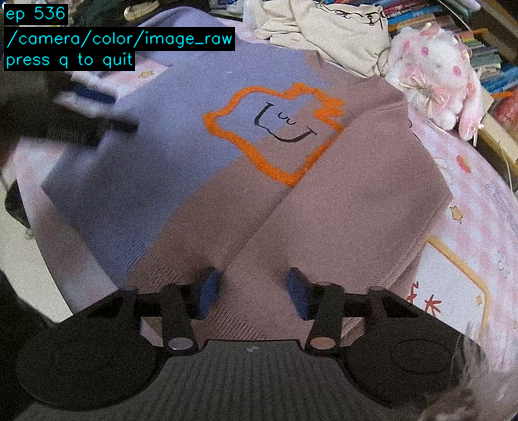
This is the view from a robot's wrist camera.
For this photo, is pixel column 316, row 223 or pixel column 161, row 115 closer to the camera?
pixel column 316, row 223
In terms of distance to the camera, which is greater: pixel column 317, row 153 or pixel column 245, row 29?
pixel column 245, row 29
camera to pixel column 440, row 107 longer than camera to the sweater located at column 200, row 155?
yes
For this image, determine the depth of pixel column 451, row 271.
0.180 m
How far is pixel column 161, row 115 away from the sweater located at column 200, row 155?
0.083 m
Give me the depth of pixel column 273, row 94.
0.272 m
